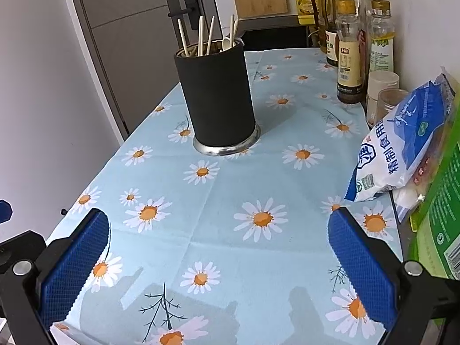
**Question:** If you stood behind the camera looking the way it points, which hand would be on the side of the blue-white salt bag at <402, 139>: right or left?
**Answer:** Right.

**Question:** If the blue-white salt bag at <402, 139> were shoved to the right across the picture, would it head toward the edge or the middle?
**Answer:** The edge.

